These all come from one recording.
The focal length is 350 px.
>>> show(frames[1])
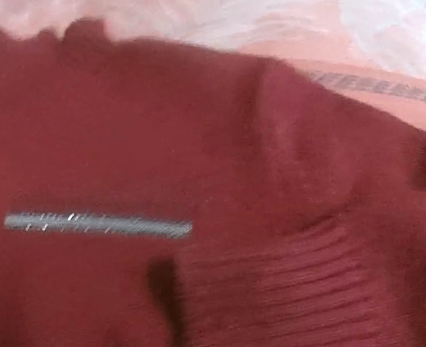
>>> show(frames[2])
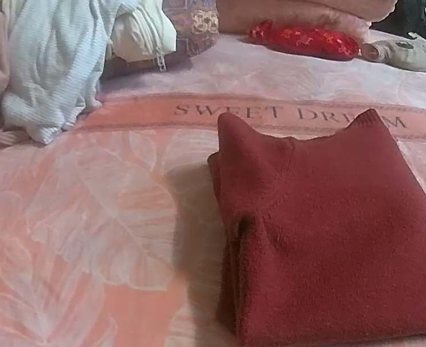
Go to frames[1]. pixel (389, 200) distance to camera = 5 in
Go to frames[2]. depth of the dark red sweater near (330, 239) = 12 in
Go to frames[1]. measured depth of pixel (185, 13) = 10 in
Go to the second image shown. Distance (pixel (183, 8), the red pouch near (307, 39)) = 14 in
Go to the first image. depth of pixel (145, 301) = 4 in
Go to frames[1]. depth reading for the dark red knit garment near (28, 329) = 4 in
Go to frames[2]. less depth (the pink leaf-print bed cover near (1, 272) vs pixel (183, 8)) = the pink leaf-print bed cover near (1, 272)
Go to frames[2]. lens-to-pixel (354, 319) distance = 10 in
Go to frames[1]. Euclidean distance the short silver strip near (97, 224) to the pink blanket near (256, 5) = 9 in
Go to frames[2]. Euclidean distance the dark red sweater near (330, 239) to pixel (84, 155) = 16 in
